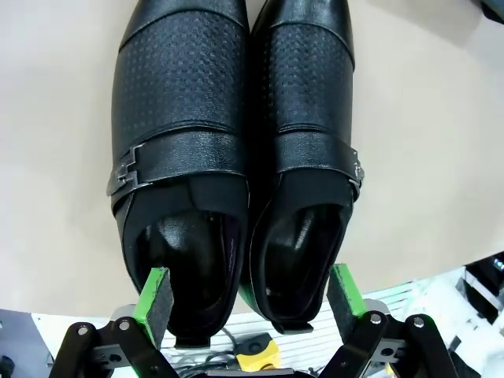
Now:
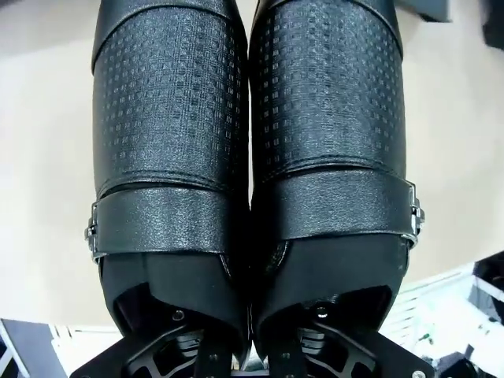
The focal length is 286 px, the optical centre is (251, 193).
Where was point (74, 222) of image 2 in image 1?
[66, 196]
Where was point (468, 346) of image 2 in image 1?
[456, 337]
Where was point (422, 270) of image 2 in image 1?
[437, 264]
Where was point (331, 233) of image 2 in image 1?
moved
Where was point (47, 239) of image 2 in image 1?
[31, 215]
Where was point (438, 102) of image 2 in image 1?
[486, 99]
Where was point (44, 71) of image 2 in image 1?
out of view
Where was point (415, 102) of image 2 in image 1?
[469, 95]
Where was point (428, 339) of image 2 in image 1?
hidden
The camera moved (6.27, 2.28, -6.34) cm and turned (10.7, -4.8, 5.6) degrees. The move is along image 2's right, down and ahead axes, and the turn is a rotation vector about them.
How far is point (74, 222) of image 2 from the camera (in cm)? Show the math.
In image 1: (66, 196)
Lens distortion: too large to triangulate
Depth ≈ 27.1 cm
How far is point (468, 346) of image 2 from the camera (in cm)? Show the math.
In image 1: (456, 337)
Lens distortion: too large to triangulate
Depth ≈ 44.7 cm
